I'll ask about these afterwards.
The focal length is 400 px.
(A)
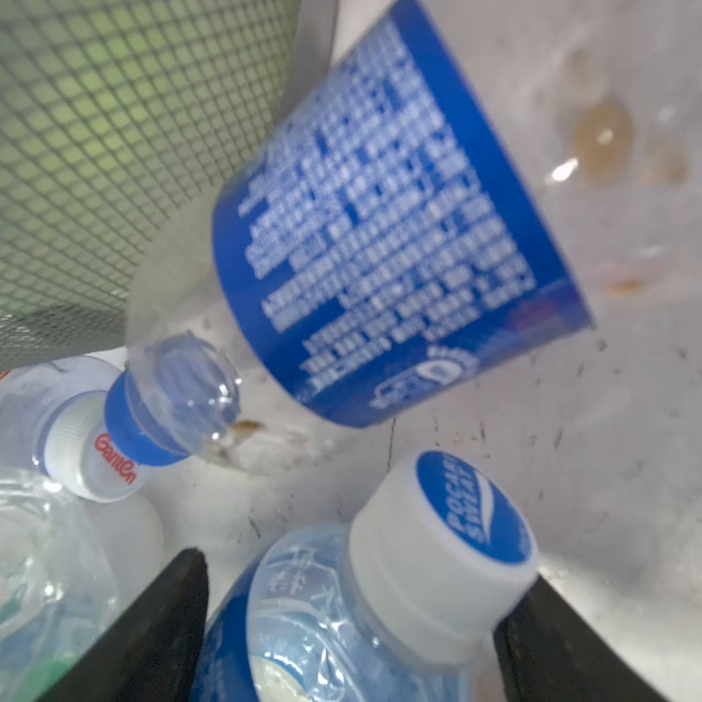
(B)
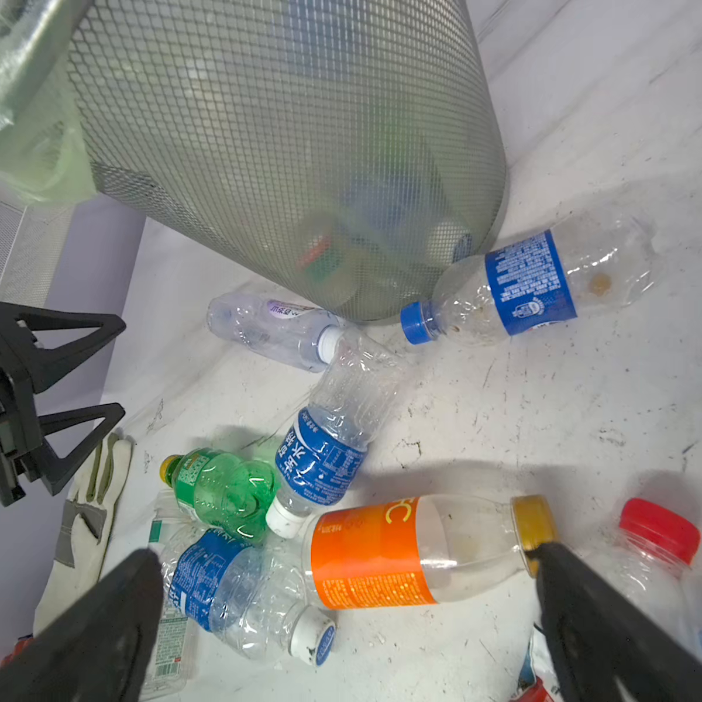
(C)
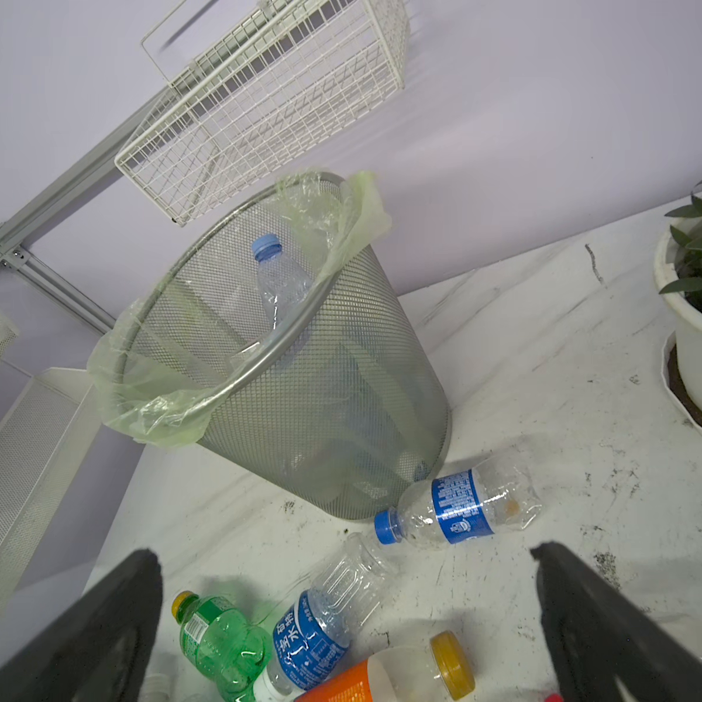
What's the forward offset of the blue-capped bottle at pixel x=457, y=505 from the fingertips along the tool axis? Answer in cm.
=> 19.5 centimetres.
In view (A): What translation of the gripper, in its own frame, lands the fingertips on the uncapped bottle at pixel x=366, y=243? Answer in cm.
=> Right 0.4 centimetres; up 7.5 centimetres; back 1.2 centimetres.
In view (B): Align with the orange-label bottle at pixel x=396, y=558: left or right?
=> Right.
